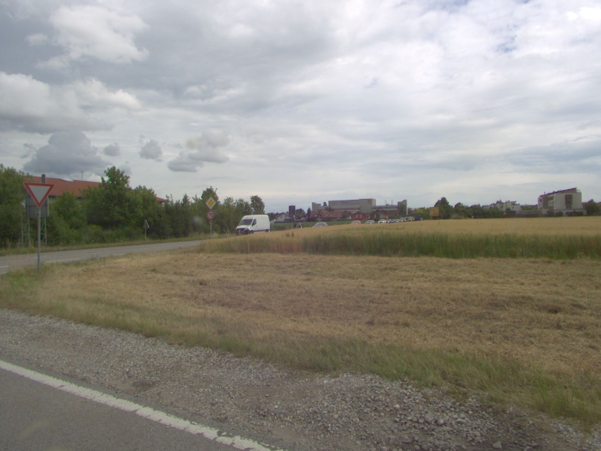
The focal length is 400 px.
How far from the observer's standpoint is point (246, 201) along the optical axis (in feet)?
234

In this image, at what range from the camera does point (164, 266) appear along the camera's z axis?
46.4ft

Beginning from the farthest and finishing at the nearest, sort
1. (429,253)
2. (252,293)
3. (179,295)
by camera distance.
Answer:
1. (429,253)
2. (252,293)
3. (179,295)

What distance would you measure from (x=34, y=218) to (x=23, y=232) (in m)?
2.44

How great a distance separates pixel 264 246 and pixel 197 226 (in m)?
38.0

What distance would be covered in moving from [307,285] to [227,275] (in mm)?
3121

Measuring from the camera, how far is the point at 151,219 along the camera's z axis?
158ft

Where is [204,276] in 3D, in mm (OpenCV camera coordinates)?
(-2915, 1477, 12185)

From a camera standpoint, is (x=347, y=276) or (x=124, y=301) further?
(x=347, y=276)

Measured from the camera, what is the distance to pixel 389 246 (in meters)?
18.2

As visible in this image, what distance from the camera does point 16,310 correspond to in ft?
23.8

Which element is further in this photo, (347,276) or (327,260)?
(327,260)

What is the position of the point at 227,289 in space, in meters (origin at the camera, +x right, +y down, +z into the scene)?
(-1.80, 1.50, 9.91)

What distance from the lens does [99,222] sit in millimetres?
46162

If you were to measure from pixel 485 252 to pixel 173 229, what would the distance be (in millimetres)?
41952

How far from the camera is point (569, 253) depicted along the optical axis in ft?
51.9

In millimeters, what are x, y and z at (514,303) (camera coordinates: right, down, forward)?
(4097, 1434, 7807)

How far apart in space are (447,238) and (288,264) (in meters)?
7.69

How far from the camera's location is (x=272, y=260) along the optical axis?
53.6ft

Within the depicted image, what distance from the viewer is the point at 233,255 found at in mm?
18380

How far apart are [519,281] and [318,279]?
17.0 ft

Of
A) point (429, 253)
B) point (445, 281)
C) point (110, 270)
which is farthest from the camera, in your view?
point (429, 253)

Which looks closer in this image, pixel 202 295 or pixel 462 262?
pixel 202 295
